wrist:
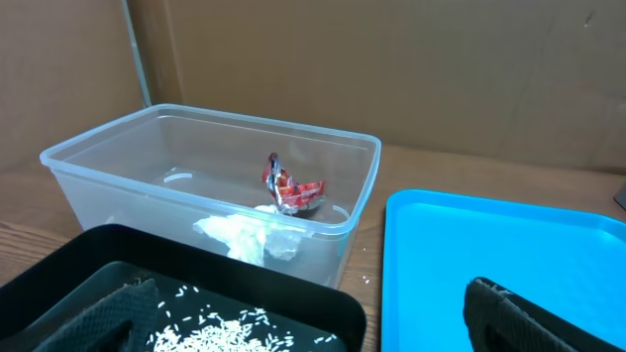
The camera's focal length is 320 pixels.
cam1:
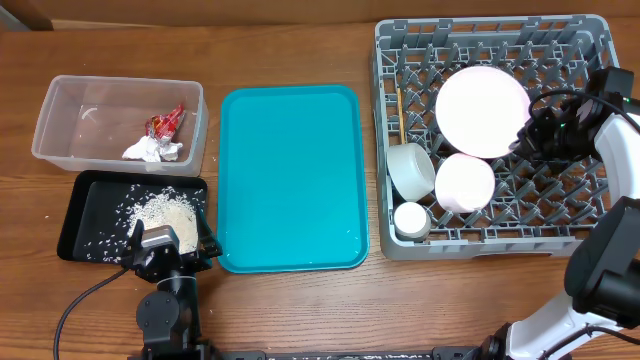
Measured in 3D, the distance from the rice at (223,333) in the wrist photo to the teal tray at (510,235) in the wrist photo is 0.341 m.
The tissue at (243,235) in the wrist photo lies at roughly 0.272 m from the camera.
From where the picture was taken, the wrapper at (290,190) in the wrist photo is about 0.335 m away.
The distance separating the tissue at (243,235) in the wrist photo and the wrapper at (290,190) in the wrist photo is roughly 0.080 m.
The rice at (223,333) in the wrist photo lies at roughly 0.261 m from the camera.
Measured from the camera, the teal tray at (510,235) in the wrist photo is 0.386 m away.
